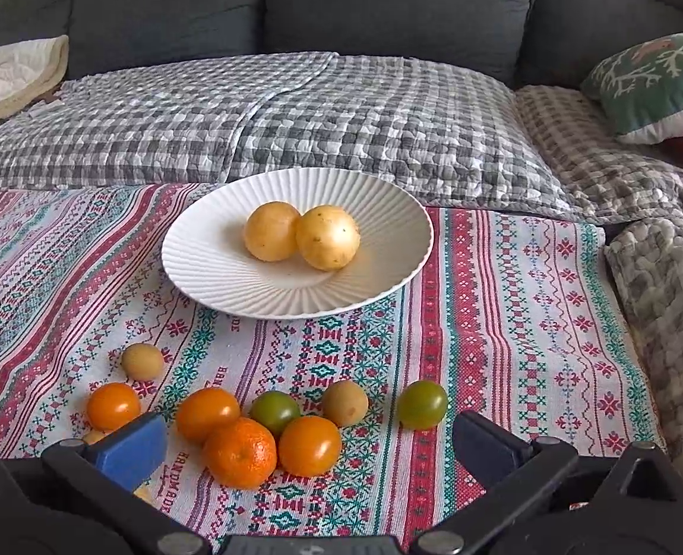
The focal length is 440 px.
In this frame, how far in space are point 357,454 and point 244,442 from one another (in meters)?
0.07

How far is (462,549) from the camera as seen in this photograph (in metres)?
0.05

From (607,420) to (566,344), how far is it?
6.9 cm

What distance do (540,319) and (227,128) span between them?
38.5 cm

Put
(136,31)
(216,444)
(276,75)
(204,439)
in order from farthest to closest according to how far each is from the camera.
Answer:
(136,31) > (276,75) > (204,439) > (216,444)

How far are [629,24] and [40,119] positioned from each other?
1168mm

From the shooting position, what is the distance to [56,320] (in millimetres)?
313

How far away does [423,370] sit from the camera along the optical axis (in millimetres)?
278

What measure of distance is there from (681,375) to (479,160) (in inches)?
11.26

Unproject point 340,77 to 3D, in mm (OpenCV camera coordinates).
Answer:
(2, -343, 704)

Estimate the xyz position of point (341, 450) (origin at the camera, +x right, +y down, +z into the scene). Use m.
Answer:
(0.001, 0.097, 0.237)

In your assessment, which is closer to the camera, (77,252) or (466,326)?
(466,326)

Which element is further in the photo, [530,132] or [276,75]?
[276,75]

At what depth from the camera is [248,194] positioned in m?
0.41

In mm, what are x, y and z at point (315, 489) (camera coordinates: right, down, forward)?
(-13, 111, 214)

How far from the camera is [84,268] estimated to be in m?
0.36

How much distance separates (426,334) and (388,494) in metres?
0.11

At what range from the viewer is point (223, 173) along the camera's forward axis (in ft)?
1.55

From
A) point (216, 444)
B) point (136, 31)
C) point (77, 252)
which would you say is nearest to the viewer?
point (216, 444)

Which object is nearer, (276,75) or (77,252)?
(77,252)

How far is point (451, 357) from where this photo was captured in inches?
10.98

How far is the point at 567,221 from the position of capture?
14.98 inches

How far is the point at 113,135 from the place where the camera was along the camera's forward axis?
1.675ft
